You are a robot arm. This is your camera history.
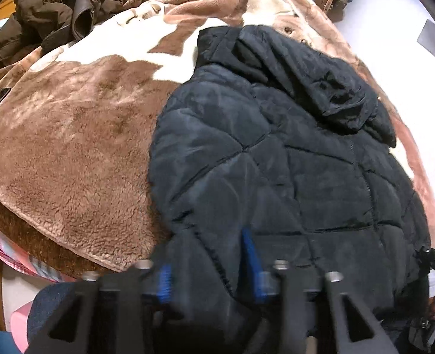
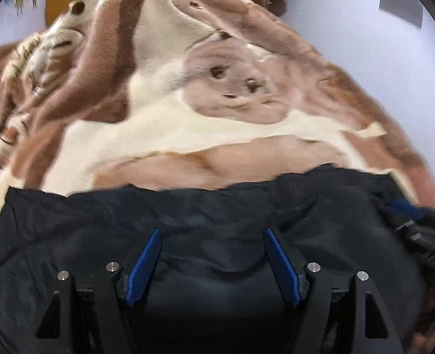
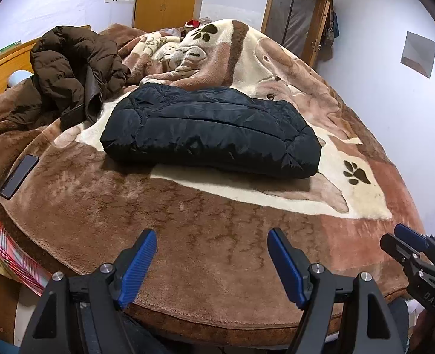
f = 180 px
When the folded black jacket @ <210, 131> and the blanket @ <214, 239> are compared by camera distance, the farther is the folded black jacket.
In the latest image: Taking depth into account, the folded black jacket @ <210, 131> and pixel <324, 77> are 251.6 centimetres apart.
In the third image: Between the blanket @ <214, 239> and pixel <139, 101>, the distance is 36.0 centimetres.
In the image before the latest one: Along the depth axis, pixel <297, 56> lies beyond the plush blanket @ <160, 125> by 16.2 centimetres.
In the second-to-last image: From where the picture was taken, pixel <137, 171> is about 20.2 centimetres away.
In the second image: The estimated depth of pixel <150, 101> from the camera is 29.0 centimetres.
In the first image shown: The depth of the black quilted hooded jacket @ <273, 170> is 14.4 centimetres.
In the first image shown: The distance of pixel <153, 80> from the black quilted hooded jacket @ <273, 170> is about 20.2 centimetres.
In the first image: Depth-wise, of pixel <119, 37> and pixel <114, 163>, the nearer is pixel <114, 163>.
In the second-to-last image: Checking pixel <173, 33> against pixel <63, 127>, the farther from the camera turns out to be pixel <173, 33>.
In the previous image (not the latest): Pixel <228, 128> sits 27.2 centimetres from the camera.
